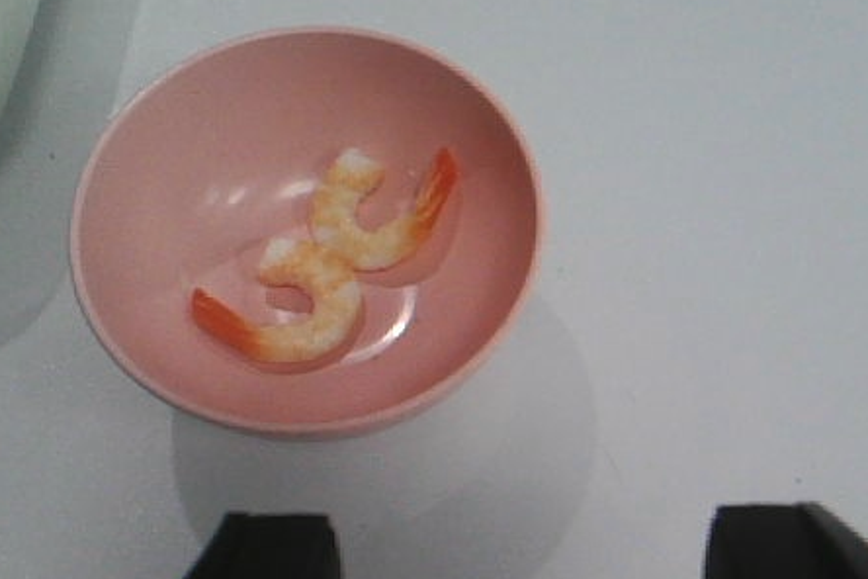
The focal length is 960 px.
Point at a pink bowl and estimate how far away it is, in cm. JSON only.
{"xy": [208, 163], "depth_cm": 31.3}
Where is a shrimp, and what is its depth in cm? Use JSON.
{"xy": [356, 177], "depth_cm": 32.8}
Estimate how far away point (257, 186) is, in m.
0.326
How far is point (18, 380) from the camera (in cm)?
31.5
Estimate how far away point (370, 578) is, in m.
0.296
